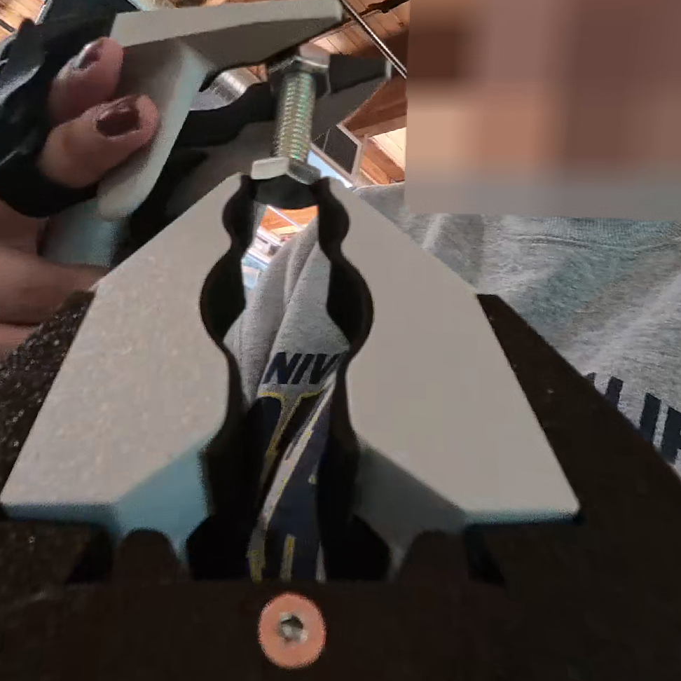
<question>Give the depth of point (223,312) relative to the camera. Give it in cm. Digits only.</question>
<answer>10.1</answer>
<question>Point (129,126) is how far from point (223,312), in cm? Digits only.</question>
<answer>6.8</answer>
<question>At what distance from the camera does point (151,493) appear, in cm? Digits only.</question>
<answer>6.8</answer>
